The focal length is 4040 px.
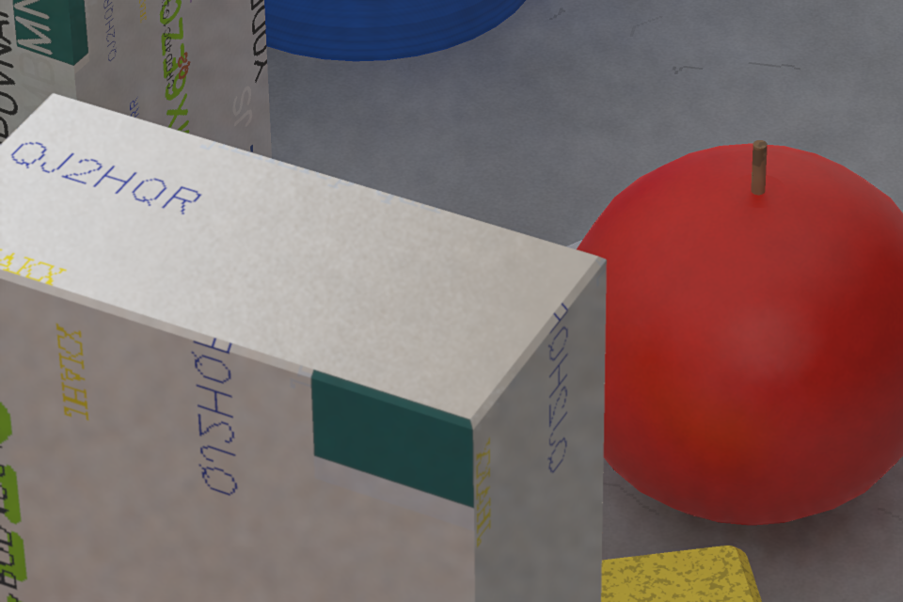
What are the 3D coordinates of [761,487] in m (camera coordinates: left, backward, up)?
(-0.055, -0.710, -0.033)

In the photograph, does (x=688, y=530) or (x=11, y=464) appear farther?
(x=688, y=530)

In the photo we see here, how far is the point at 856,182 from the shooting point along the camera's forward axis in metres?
0.723

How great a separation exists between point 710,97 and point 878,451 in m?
0.152

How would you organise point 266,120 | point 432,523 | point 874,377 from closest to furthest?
point 432,523
point 874,377
point 266,120

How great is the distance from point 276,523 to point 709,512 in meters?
0.215

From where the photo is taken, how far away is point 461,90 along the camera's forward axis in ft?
2.787

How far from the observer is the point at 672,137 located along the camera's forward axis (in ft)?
2.741

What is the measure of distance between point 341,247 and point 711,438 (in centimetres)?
19.8

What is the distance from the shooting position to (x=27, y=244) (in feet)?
1.701

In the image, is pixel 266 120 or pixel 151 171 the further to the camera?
pixel 266 120

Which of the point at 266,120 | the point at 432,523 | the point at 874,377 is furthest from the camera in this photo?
the point at 266,120

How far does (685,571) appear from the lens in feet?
2.255

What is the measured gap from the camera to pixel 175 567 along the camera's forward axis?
1.740ft

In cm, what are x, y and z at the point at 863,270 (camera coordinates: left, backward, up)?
(-7.2, -70.5, 0.5)

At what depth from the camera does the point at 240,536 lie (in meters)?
0.521

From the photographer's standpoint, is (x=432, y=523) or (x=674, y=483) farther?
(x=674, y=483)

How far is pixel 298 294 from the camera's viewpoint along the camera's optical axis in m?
0.509

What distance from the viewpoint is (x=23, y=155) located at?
53.3 cm

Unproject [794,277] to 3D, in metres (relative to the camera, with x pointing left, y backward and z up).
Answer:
(-0.060, -0.700, 0.004)

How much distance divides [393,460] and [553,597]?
45 mm

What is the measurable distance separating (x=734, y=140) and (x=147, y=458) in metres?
0.333

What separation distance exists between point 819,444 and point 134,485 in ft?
0.684
